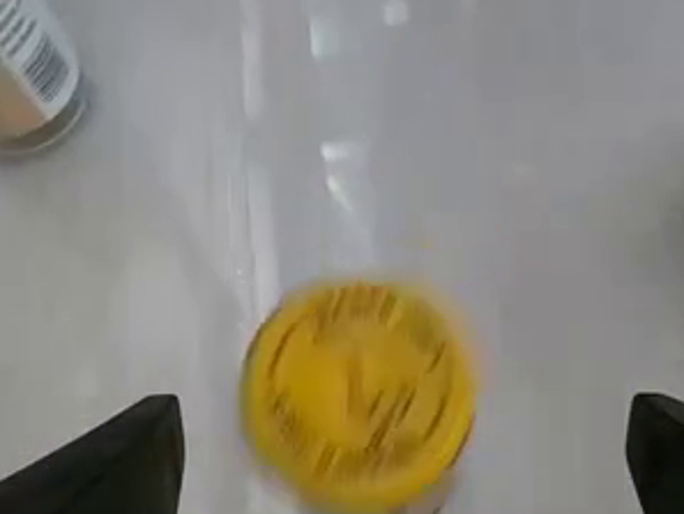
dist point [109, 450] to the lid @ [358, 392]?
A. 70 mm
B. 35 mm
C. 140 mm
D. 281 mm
A.
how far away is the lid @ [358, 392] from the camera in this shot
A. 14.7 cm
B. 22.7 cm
A.
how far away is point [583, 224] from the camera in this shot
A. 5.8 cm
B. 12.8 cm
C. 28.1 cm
C.
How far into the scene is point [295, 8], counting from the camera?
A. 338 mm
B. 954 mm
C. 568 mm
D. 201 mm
A.
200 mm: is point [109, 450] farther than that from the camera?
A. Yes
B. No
B.
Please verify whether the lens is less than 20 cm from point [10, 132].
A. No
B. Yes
A.
